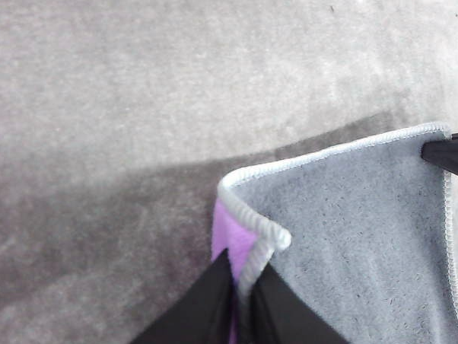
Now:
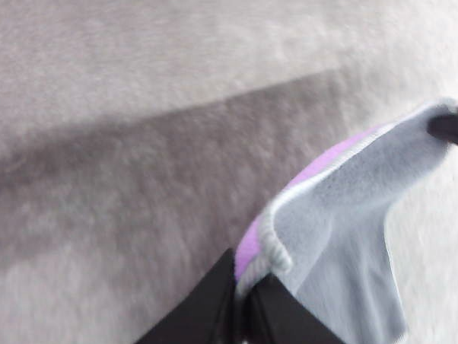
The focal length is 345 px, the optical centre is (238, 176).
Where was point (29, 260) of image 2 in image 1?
out of view
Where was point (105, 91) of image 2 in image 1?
[130, 142]
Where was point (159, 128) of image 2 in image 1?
[195, 188]
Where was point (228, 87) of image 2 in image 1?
[278, 135]
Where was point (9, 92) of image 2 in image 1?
[0, 145]
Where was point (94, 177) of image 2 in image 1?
[109, 260]
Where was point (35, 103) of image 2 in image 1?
[35, 160]
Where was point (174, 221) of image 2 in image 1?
hidden
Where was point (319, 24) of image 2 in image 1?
[375, 62]
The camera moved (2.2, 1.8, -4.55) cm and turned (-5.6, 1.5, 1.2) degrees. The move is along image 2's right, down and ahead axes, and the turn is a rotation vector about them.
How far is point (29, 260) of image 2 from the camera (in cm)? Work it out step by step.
Same point in image 1: out of view, so can't triangulate
Depth ≈ 15.1 cm
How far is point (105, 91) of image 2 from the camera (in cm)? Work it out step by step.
Same point in image 1: (130, 142)
Lens distortion: small
Corrected for the turn = (130, 142) rotated by (5.6, -1.5, -1.2) degrees = (117, 109)
Disparity in y = 109 - 91 = 18 px
Pixels from centre = 109 - 176 = -67 px
Depth = (focal length * move down - pixels from centre * move ahead) / disparity = (345 * 1.8 - (-67) * (-4.55)) / 18 = (621 - 304.85) / 18 = 316.15 / 18 = 17.6 cm
